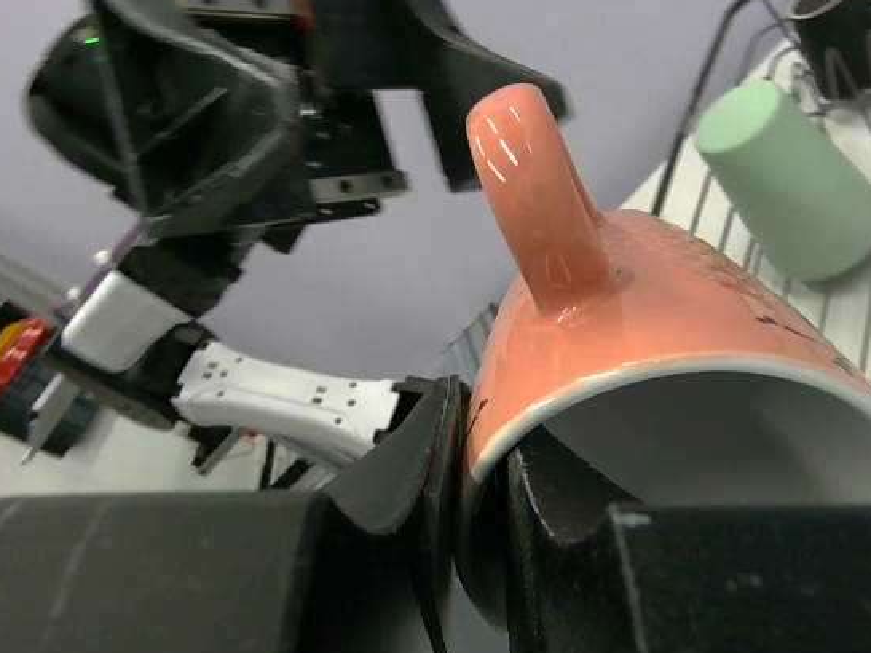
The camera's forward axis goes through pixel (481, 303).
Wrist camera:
<question>I need the 3D location of the pale green cup in the camera's coordinate frame (x right, y forward, z up). What is it in centimetres?</question>
<answer>(21.3, 40.3, 6.1)</answer>
<question>Find the salmon-pink mug in the camera frame (x right, y forward, z up) and report its coordinates in centimetres.</question>
<answer>(2.4, 9.7, -0.6)</answer>
